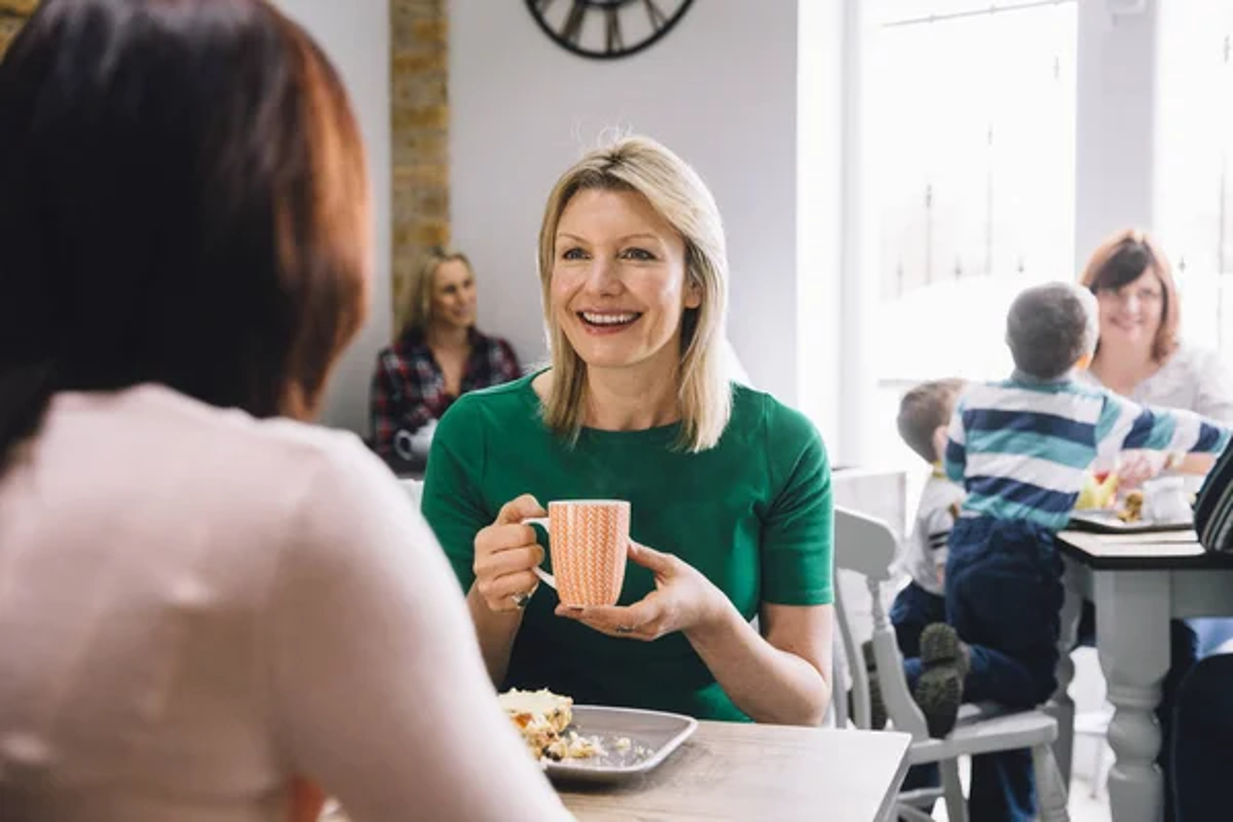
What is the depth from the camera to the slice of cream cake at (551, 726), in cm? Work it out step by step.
Opposite edges: (499, 695), (602, 752)
Physical size across the view ≈ 10.3 cm
Size in the image = √((602 − 499)² + (752 − 695)²) = 118 px
Focal length ≈ 1300 px
Distance from the camera = focal length × physical size / size in the image = 1300 × 10.3 / 118 = 113.5 cm
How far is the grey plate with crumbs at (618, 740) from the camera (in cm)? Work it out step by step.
Opposite edges: (541, 763), (697, 722)
Physical size across the view ≈ 14.4 cm
Size in the image = √((697 − 541)² + (763 − 722)²) = 161 px
Distance from the camera = focal length × physical size / size in the image = 1300 × 14.4 / 161 = 116.3 cm
